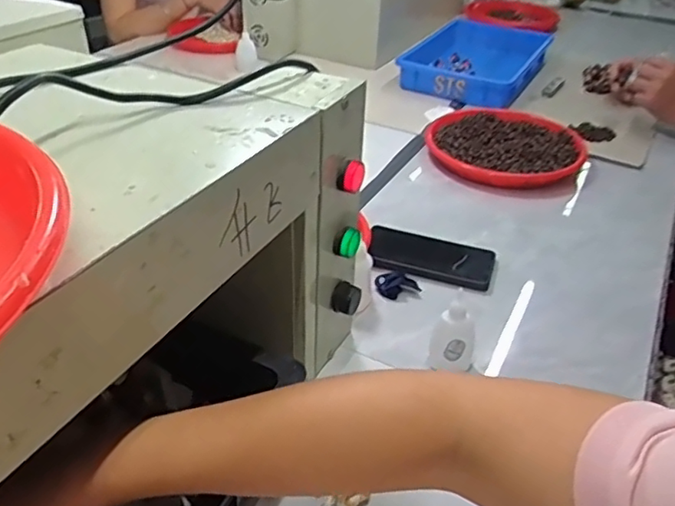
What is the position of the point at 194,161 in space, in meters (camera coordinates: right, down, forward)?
(-0.086, -0.055, 0.360)

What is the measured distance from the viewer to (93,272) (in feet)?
0.912

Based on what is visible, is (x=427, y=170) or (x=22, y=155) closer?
(x=22, y=155)

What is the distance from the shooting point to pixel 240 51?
131.2 cm

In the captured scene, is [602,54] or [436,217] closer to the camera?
[436,217]

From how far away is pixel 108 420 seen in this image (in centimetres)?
47.6

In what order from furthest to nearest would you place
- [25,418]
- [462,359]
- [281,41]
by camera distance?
[281,41]
[462,359]
[25,418]

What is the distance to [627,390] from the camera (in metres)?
0.614

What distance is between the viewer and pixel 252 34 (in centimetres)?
135.9

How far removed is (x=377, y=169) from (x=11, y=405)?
939mm

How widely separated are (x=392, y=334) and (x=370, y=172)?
549mm

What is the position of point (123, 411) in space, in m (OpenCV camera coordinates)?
(-0.174, 0.128, 0.484)

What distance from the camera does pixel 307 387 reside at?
0.344m

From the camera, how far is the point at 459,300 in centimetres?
70.4

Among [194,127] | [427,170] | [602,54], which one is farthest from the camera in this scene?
[602,54]

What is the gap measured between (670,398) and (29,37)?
0.866 m

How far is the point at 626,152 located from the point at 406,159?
37.8 cm

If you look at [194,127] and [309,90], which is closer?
[194,127]

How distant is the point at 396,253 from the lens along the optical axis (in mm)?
762

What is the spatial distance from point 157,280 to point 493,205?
673 millimetres

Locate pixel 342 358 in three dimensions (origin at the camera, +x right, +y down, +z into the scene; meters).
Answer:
(0.005, 0.110, 0.624)

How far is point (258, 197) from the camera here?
0.391 m

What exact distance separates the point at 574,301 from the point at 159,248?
537 millimetres
